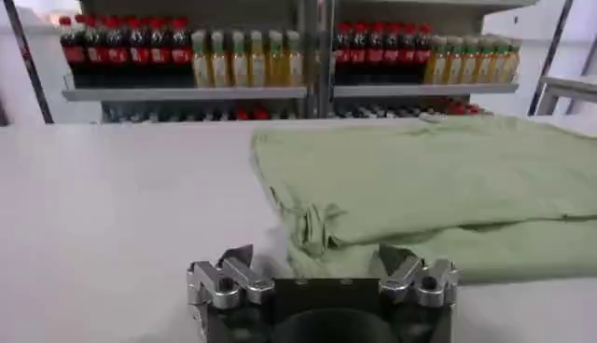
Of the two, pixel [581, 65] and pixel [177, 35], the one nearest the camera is pixel [177, 35].
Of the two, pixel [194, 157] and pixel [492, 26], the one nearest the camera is pixel [194, 157].
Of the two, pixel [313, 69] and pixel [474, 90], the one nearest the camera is pixel [313, 69].
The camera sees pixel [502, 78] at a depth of 1.4 m.
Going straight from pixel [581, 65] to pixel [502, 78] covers 1.3 m.
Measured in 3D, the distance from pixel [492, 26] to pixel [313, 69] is 1.2 m.
